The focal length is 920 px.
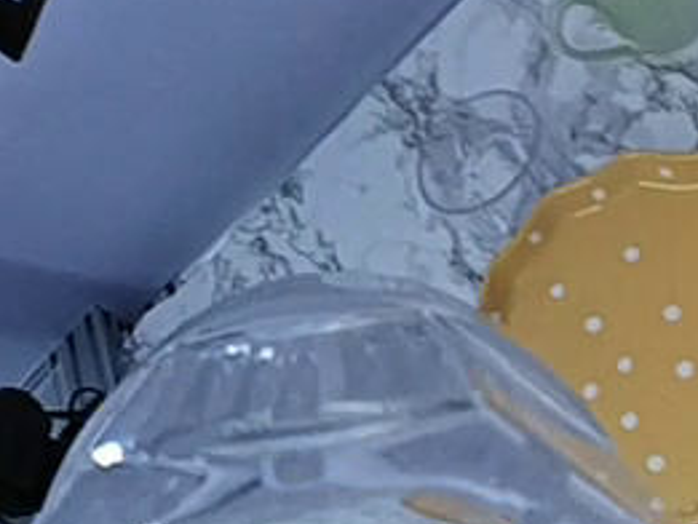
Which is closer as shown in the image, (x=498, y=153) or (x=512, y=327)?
(x=512, y=327)

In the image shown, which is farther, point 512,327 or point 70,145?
point 70,145

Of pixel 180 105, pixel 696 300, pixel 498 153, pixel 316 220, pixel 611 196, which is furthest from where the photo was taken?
pixel 180 105

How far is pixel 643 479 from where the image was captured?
406 mm

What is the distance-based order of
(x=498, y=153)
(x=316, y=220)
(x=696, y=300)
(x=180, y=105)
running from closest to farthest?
(x=696, y=300), (x=498, y=153), (x=316, y=220), (x=180, y=105)

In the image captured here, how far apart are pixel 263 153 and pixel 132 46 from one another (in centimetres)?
16.4

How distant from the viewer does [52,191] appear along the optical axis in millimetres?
803

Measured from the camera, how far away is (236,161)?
85.3cm

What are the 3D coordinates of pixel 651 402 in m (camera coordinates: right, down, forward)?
(0.143, 0.067, 0.420)

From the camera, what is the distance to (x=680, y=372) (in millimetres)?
415

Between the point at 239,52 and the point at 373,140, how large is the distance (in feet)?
0.49

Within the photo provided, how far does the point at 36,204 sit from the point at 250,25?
0.831ft

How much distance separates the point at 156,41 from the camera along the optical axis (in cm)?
75.4

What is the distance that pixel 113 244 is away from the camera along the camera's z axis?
2.814ft

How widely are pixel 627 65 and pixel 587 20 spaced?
0.211 feet

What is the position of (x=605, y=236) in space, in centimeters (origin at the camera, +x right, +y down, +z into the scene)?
(13.3, -1.2, 46.7)

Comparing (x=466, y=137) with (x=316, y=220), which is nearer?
(x=466, y=137)

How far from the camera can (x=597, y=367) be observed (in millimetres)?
444

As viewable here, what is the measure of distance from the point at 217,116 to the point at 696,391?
1.750 feet

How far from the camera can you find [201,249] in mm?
894

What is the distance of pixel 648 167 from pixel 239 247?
41.9 cm

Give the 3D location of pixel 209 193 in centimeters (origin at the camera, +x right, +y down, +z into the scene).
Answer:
(-13.1, -6.4, 86.2)

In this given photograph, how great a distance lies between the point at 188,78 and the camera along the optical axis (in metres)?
0.79
